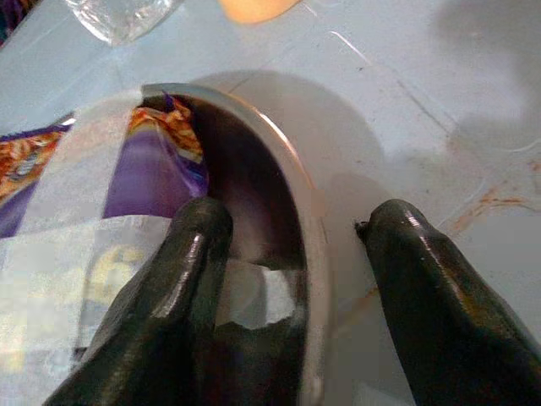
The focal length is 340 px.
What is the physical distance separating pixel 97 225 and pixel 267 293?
0.186 ft

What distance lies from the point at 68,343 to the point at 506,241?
0.12m

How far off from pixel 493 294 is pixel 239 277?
6.7 cm

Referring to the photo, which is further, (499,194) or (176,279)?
(499,194)

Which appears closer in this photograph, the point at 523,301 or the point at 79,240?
the point at 523,301

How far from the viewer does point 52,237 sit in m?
0.11

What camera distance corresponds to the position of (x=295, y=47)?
15.8 centimetres

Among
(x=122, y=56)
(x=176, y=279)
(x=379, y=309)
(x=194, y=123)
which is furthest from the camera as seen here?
(x=122, y=56)

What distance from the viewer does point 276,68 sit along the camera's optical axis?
0.16m

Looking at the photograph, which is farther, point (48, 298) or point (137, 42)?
point (137, 42)

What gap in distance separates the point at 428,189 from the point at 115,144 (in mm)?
108

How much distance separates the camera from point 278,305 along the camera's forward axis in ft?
0.31

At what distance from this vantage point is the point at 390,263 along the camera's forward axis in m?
0.08

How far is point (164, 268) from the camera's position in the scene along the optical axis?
65 mm

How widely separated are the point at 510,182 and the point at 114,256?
0.381 ft

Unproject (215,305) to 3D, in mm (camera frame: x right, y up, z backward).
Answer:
(-13, -25, -82)

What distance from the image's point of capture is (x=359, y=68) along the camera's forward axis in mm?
137

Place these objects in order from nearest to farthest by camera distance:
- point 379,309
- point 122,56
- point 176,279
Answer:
point 176,279, point 379,309, point 122,56

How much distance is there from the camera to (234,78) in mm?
166

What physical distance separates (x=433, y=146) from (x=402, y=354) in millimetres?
66

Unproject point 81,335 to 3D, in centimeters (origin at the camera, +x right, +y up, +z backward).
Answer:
(-4.9, -3.5, -8.8)

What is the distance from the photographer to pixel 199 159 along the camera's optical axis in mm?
127

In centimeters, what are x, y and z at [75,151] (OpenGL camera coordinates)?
(-7.4, 1.8, -12.9)
